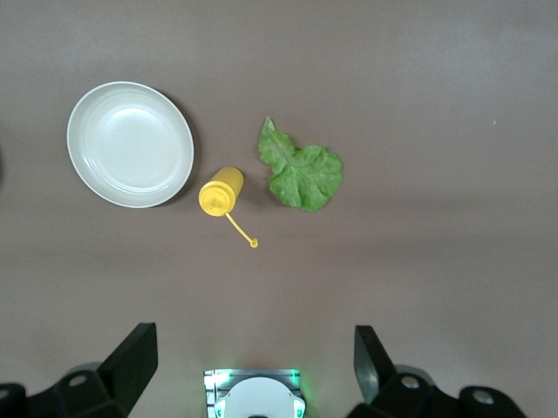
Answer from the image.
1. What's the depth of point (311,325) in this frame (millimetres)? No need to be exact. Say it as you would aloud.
six hundred fifty-six millimetres
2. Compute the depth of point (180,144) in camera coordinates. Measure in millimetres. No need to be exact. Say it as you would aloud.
five hundred forty-five millimetres
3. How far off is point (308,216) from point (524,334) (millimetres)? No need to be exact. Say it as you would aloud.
five hundred seven millimetres
